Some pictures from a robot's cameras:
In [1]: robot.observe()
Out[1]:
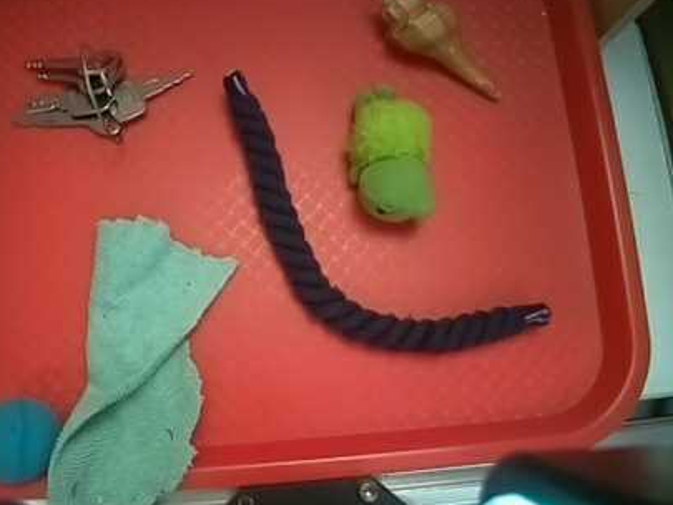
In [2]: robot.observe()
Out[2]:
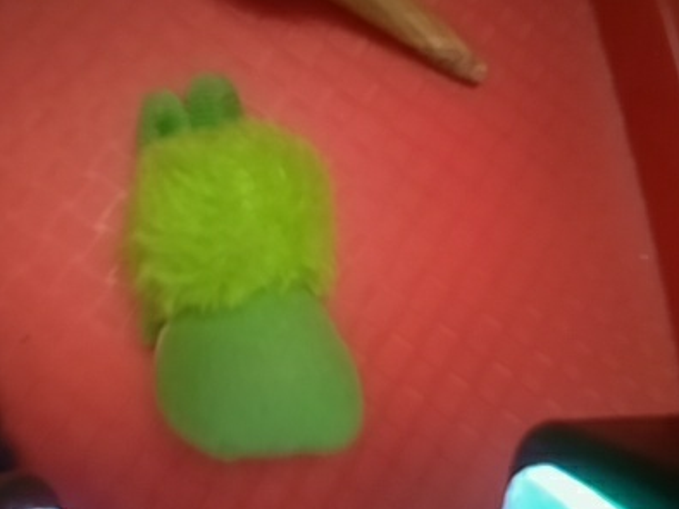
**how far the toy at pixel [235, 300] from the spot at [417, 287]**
Around 55 mm

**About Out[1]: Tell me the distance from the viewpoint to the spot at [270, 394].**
Around 271 mm

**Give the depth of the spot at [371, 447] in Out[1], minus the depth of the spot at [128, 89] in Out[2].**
140 mm

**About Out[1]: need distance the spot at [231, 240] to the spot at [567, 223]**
Around 181 mm

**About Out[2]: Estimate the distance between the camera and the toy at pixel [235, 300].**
Around 91 mm

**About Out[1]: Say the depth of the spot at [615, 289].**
Around 297 mm

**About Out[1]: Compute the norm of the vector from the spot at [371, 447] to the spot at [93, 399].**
Around 139 mm

